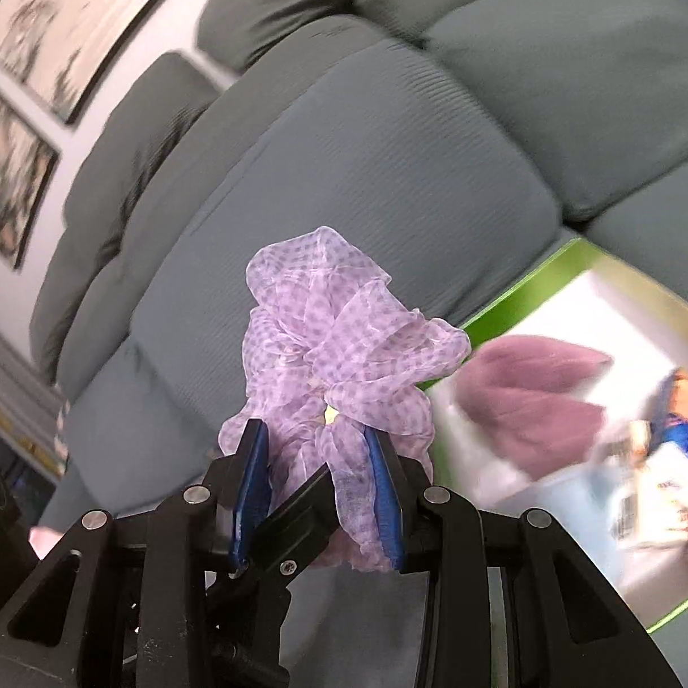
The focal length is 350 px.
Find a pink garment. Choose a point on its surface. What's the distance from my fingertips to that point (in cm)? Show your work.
Where the fingertips would meet: at (316, 435), depth ~ 12.9 cm
Pink garment: at (327, 336), depth ~ 11.9 cm
Ahead = object depth - fingertip depth = 11.9 - 12.9 = -1.0 cm
Right of the fingertips ~ 0.4 cm
Down from the fingertips ~ -3.7 cm
Distance = sqrt(ahead**2 + right**2 + down**2) = sqrt((-1.0)**2 + 0.4**2 + (-3.7)**2) = 3.9 cm
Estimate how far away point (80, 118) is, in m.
0.68
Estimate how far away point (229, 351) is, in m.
0.51
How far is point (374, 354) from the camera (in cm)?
11.1
